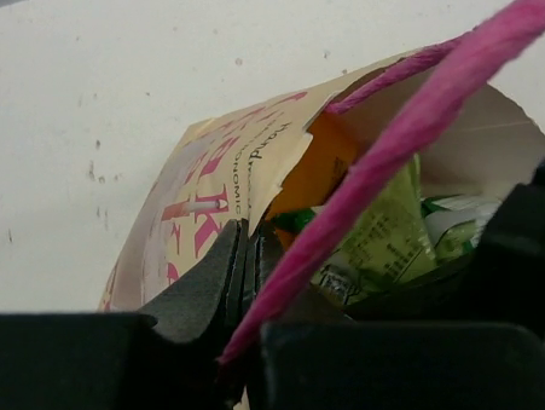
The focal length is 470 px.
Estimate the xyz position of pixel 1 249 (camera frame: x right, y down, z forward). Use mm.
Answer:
(-251, 41, 436)

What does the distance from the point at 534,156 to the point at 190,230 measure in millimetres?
175

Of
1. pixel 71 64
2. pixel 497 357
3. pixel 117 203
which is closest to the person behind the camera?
pixel 497 357

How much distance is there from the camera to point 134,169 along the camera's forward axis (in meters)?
0.451

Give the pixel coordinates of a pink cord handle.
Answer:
(422,113)

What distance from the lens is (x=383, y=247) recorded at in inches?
7.73

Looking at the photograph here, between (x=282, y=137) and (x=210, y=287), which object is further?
(x=282, y=137)

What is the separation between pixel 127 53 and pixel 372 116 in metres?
0.326

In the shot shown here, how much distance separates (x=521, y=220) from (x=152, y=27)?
476 millimetres

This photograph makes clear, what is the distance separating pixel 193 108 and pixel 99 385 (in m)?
0.450

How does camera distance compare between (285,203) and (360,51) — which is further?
(360,51)

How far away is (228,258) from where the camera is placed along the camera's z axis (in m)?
0.115

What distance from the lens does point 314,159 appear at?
0.845 ft

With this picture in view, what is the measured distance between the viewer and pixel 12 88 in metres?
0.484

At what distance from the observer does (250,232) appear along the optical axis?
12.8 centimetres

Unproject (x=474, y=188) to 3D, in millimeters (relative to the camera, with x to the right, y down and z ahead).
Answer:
(114, -10, 264)

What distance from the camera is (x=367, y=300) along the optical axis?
0.181 metres

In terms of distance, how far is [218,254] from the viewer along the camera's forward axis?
0.125 metres
